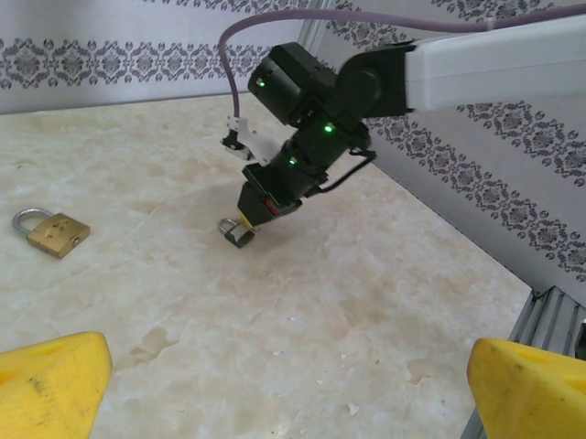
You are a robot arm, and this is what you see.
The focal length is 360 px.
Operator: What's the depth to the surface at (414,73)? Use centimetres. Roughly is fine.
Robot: 31 cm
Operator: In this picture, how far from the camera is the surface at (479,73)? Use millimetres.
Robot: 287 mm
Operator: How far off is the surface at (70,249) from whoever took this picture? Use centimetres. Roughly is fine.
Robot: 39 cm
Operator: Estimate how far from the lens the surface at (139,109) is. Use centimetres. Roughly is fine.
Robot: 64 cm
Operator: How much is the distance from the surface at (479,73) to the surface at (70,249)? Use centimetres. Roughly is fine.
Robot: 44 cm
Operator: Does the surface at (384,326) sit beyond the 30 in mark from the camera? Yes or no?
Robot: no
